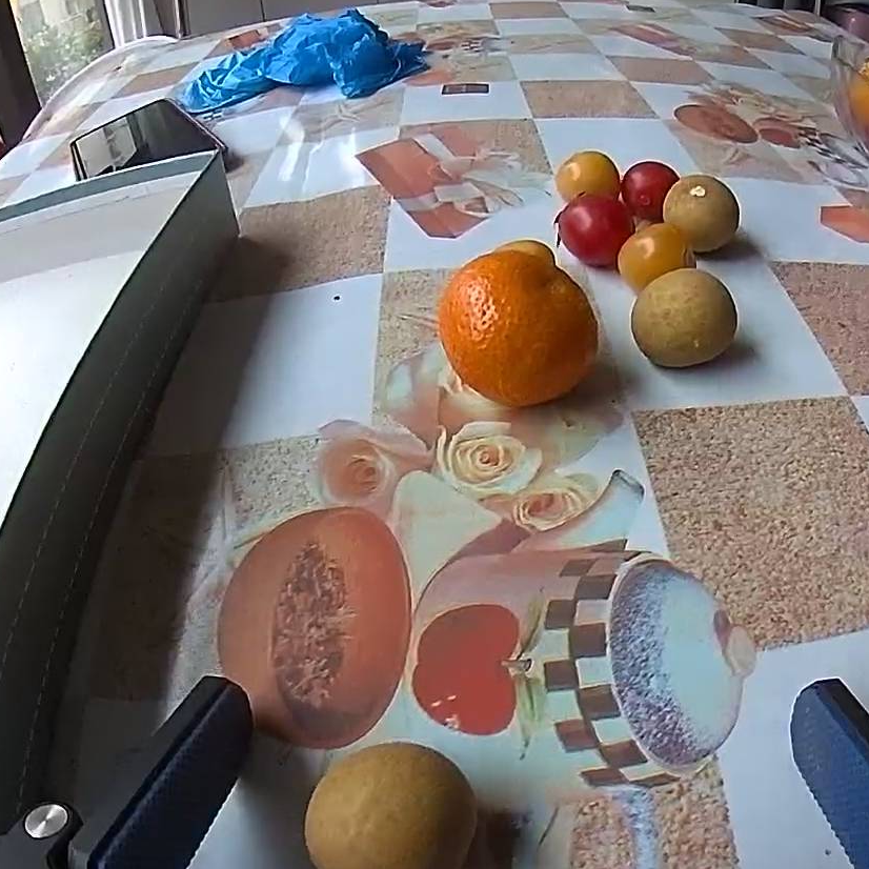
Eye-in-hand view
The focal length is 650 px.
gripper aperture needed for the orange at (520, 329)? 3.4 cm
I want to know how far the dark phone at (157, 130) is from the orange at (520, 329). 30.3 cm
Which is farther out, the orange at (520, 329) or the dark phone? the dark phone
